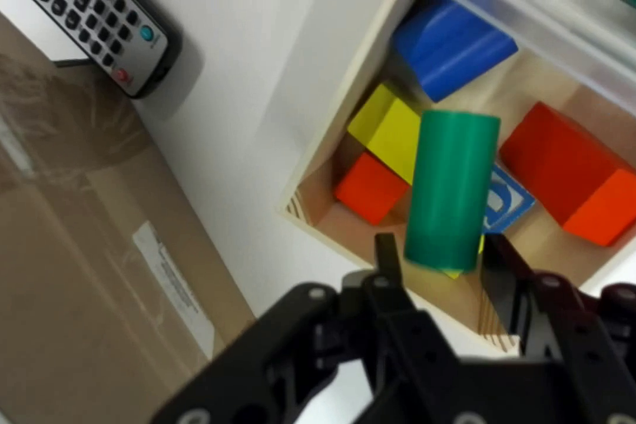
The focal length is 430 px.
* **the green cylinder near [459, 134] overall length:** 6 cm.
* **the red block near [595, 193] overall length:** 7 cm.
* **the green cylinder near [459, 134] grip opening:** 3 cm.
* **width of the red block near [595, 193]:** 3 cm.
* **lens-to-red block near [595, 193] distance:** 16 cm.
